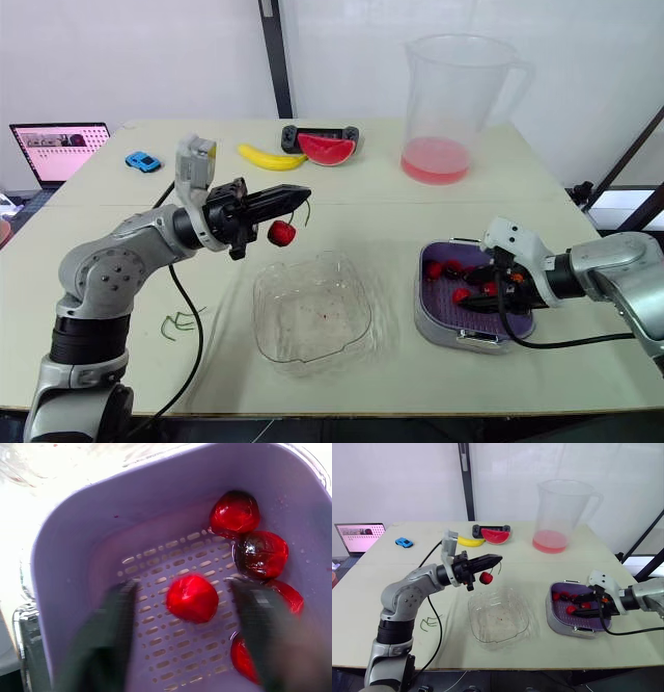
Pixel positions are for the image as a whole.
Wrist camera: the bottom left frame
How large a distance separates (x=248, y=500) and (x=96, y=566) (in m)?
0.114

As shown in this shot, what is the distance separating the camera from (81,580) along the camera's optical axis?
134mm

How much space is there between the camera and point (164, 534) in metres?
0.152

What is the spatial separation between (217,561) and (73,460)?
16.5 cm

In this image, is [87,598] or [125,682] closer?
[125,682]

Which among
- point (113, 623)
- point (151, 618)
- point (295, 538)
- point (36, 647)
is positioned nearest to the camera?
point (113, 623)

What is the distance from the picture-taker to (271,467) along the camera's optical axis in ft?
0.329

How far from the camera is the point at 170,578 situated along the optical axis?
15.0cm

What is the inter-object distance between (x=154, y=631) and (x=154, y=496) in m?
0.091

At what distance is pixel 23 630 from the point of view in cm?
9.0

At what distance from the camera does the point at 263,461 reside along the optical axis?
3.94 inches

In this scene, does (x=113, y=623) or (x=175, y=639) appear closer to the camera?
(x=113, y=623)

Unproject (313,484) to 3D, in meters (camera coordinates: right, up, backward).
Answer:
(0.066, 0.037, -0.090)

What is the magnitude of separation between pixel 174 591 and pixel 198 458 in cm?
7.1

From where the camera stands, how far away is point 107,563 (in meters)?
0.152

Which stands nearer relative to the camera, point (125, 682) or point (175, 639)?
point (125, 682)

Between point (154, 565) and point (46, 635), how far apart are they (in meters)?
0.084

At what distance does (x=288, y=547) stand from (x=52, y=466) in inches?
8.42

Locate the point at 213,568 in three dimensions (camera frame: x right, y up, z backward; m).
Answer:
(0.034, -0.001, -0.147)

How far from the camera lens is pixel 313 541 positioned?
10.4 cm

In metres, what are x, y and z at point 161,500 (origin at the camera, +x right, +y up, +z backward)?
(-0.003, 0.041, -0.126)

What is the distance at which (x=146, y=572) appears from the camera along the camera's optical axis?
152 millimetres

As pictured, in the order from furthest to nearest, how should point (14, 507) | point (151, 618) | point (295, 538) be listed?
point (14, 507) > point (151, 618) > point (295, 538)
